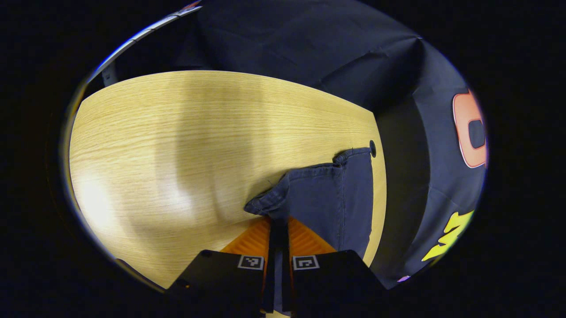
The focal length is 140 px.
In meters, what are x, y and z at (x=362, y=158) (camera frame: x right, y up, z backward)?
(0.179, 0.005, -0.280)

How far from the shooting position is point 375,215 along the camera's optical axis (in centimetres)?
34.9

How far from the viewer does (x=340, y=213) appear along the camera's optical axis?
211 millimetres

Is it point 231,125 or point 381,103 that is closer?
point 231,125

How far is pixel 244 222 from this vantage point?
0.12 metres

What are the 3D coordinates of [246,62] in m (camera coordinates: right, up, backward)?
(-0.144, 0.442, -0.418)

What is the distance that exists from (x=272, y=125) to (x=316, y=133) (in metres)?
0.08

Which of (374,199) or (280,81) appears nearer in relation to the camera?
(280,81)

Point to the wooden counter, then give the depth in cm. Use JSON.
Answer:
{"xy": [177, 145], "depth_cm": 9.4}

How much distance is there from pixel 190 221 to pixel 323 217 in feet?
0.55

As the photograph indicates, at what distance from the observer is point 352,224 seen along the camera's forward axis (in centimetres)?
24.1

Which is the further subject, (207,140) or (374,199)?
(374,199)

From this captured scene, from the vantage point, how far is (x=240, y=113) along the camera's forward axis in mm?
132

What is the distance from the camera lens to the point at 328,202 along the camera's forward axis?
0.637 ft

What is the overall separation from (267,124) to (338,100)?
20.4 cm

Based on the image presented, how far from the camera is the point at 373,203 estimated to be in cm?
33.1

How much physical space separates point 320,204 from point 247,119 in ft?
0.51

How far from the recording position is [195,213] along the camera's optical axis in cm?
9.7
